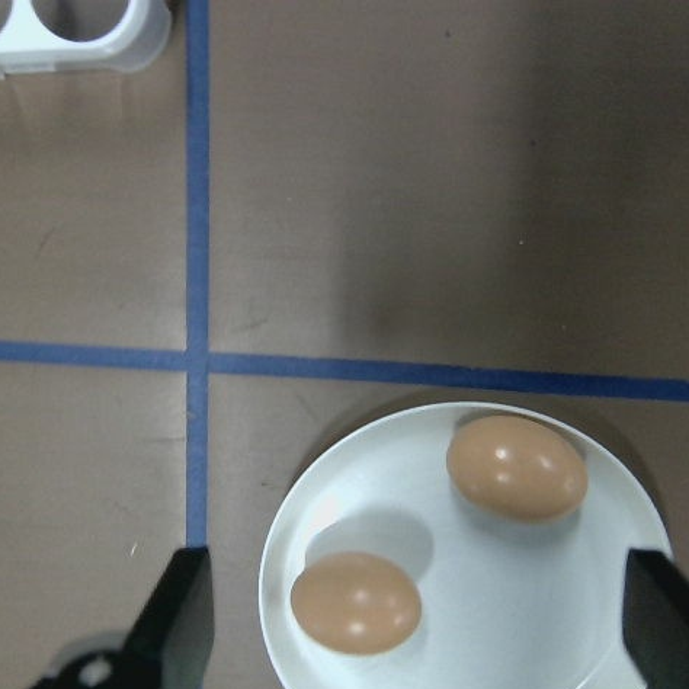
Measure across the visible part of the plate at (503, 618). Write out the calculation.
True size ≈ 17.5 cm
Edge pixels: (263, 549), (670, 549)
Size in pixels = 670 - 263 = 407 px
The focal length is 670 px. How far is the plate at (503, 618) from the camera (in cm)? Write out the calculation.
Distance from the camera = focal length * true size / size in pixels = 670 * 17.5 / 407 = 28.8 cm
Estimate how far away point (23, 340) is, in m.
0.30
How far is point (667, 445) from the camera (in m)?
0.29
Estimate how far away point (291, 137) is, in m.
0.28
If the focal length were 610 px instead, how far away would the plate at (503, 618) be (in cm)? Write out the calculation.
Distance from the camera = focal length * true size / size in pixels = 610 * 17.5 / 407 = 26.2 cm
